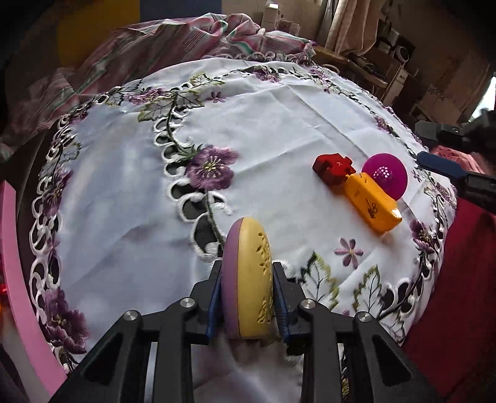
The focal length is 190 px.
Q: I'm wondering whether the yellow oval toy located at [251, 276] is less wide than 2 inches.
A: Yep.
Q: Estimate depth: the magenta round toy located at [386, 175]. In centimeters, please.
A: About 15.5 centimeters from the camera.
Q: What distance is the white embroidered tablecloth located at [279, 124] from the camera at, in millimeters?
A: 225 millimeters.
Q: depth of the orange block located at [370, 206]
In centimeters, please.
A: Depth: 15.3 centimeters.
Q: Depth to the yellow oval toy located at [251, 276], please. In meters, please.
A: Depth: 0.085 meters.
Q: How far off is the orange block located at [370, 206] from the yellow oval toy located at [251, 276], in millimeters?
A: It's about 139 millimeters.
